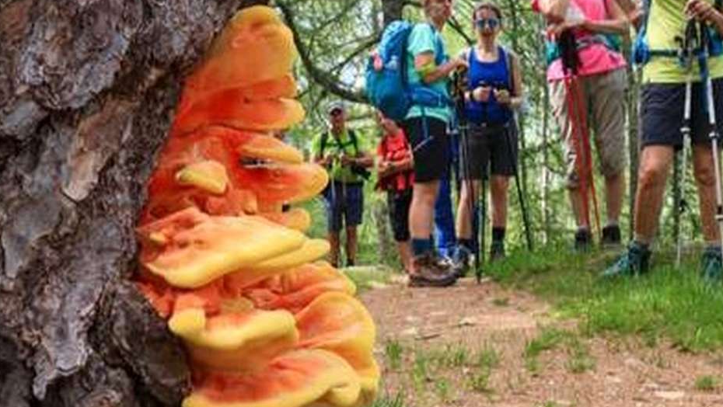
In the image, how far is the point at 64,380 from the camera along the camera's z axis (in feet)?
5.77

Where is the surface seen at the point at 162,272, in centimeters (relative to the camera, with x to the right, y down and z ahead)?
(-41, 14, 183)

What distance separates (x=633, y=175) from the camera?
16.8 metres

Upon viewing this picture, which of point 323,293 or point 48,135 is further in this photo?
point 323,293

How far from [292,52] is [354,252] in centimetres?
999

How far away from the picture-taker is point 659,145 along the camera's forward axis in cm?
570

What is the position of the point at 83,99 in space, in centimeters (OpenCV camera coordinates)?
(-56, -21, 179)

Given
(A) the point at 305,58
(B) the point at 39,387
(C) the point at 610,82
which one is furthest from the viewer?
(A) the point at 305,58

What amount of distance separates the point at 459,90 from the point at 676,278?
8.75 ft

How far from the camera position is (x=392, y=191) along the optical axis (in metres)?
9.65

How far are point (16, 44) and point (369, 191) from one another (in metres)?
27.0

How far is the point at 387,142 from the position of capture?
981 cm

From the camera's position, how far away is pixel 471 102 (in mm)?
7707

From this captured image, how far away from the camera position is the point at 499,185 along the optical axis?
794 centimetres

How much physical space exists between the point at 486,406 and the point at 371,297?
3.35 metres

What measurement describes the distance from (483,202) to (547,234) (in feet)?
24.6

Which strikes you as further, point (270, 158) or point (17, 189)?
point (270, 158)

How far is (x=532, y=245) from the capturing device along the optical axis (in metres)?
8.47

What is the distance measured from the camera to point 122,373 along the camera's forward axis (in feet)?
5.98

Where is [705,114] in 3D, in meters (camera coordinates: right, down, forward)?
(2.33, -0.60, 5.72)

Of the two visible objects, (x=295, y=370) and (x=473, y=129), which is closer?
(x=295, y=370)

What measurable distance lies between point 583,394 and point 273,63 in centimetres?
277

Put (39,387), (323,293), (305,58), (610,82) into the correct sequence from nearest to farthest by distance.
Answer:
(39,387)
(323,293)
(610,82)
(305,58)
